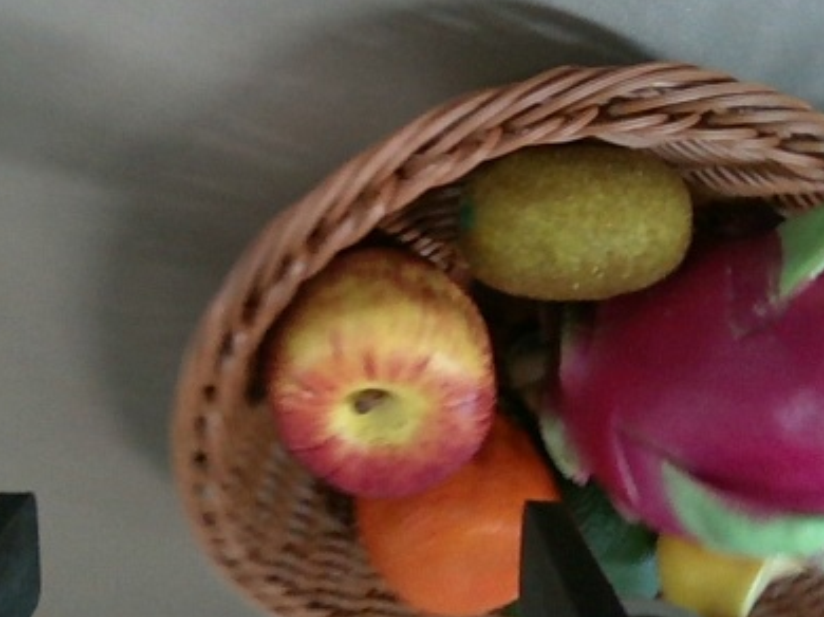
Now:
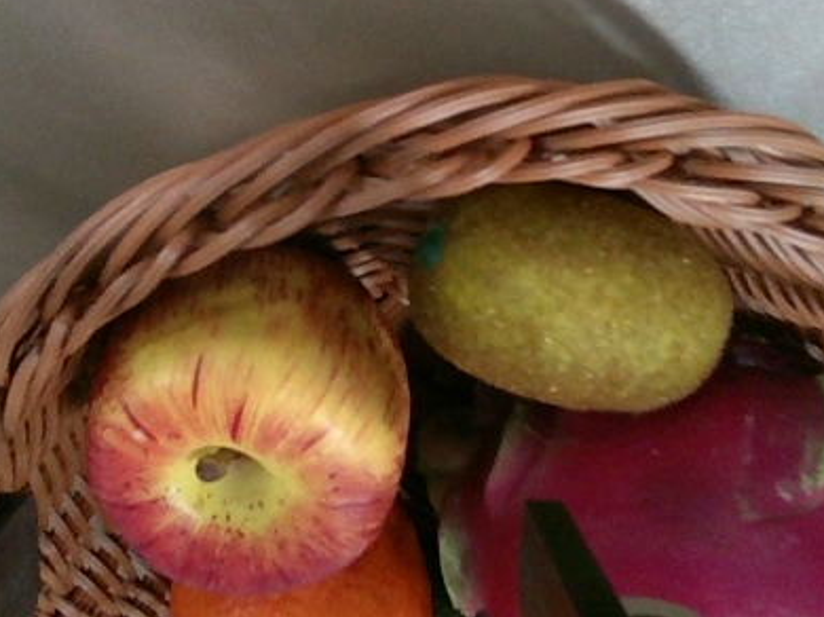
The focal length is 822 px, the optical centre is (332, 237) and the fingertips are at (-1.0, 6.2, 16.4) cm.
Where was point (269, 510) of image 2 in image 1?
[409, 424]
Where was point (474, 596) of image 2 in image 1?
[581, 464]
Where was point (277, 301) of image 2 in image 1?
[373, 282]
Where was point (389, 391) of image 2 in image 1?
[467, 321]
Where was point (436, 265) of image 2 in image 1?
[472, 227]
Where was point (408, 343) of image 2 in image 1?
[475, 290]
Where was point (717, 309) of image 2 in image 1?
[673, 199]
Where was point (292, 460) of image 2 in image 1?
[414, 382]
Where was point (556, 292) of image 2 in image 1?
[554, 218]
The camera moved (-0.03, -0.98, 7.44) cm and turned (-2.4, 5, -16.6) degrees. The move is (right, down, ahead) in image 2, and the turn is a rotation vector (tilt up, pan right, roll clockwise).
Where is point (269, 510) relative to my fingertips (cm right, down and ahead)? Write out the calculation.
Same point in image 1: (409, 424)
Lens distortion: small
With the camera's turn undone = (409, 424) rotated by (2.4, -5, 16.6) degrees = (287, 392)
Parallax in y = 392 − 510 = -118 px
Pixels from centre = 392 − 237 = 155 px
Depth = (focal length × move down − pixels from centre × move ahead) / parallax = (822 × (-0.98) − 155 × 7.44) / (-118) = (-805.56 − 1153.2) / (-118) = -1958.76 / (-118) = 16.6 cm
Right of the camera = (x − centre x) × depth / focal length = (269 − 332) × 16.6 / 822 = -1.3 cm
Down from the camera = (y − centre y) × depth / focal length = (510 − 237) × 16.6 / 822 = 5.5 cm
From the fingertips = (right, down, depth) − fingertips = (-1.3, 5.5, 16.6) − (-1.0, 6.2, 16.4) = (-0.3, -0.7, 0.2) cm
Would the fingertips close on that exact spot? yes
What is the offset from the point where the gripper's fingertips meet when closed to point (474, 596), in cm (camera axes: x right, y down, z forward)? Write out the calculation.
Same point in image 1: (581, 464)
Lens distortion: small
With the camera's turn undone = (581, 464) rotated by (2.4, -5, 16.6) degrees = (436, 473)
Parallax in y = 473 − 596 = -123 px
Pixels from centre = 473 − 237 = 236 px
Depth = (focal length × move down − pixels from centre × move ahead) / parallax = (822 × (-0.98) − 236 × 7.44) / (-123) = (-805.56 − 1755.84) / (-123) = -2561.4 / (-123) = 20.8 cm
Right of the camera = (x − centre x) × depth / focal length = (474 − 332) × 20.8 / 822 = 3.6 cm
Down from the camera = (y − centre y) × depth / focal length = (596 − 237) × 20.8 / 822 = 9.1 cm
From the fingertips = (right, down, depth) − fingertips = (3.6, 9.1, 20.8) − (-1.0, 6.2, 16.4) = (4.6, 2.9, 4.4) cm
Would the fingertips close on that exact spot? no
